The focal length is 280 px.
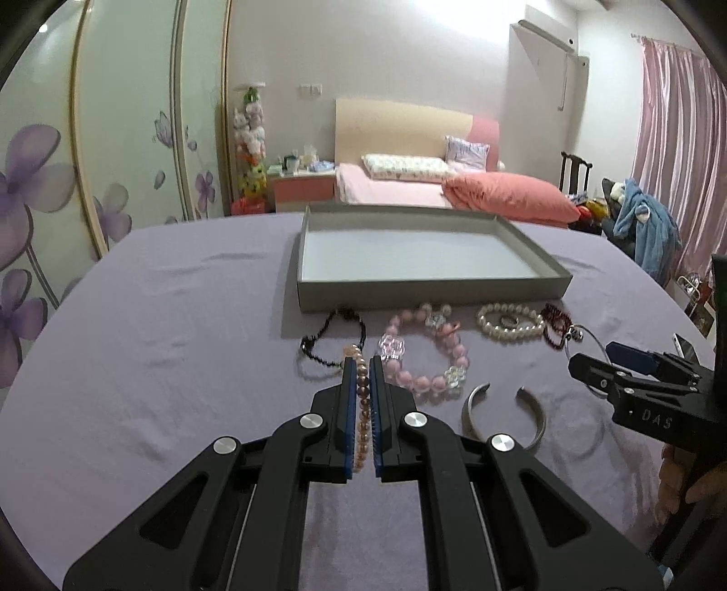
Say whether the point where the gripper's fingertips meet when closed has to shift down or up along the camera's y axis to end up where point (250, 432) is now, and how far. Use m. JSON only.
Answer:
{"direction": "down", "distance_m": 0.053}

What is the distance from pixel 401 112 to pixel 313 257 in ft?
6.869

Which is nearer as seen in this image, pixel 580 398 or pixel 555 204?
pixel 580 398

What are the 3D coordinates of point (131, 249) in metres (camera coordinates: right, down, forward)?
(-0.391, -0.077, 0.346)

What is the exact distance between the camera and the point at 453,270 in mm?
327

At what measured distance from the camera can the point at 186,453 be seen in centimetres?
13.3

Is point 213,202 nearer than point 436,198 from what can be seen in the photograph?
No

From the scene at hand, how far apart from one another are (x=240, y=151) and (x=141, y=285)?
1913 millimetres

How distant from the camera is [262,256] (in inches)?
13.02

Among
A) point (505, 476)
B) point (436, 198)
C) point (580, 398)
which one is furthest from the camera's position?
point (436, 198)

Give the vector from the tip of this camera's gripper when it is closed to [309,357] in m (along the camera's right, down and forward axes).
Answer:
(-0.040, 0.011, 0.072)

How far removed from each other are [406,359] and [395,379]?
0.081 ft

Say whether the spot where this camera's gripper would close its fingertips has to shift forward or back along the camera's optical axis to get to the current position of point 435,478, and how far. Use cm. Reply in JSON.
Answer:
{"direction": "back", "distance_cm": 8.1}

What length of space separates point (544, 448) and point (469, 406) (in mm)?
70

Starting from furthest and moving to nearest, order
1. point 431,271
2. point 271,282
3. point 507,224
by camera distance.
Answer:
point 507,224
point 431,271
point 271,282

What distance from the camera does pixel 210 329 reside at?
0.224m

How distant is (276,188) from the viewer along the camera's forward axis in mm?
1824

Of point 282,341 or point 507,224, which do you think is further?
point 507,224

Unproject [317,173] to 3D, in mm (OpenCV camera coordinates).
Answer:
(-320, -846, 1811)

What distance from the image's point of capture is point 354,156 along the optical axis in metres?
2.009

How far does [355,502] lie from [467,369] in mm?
131

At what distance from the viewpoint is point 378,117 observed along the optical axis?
6.095 feet

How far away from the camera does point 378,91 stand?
1.777 m

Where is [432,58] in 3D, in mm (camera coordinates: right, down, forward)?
(570, -1942, 1630)

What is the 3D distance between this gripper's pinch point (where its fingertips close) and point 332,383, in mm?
73

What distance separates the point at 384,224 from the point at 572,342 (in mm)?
302

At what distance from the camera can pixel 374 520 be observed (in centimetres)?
11.6
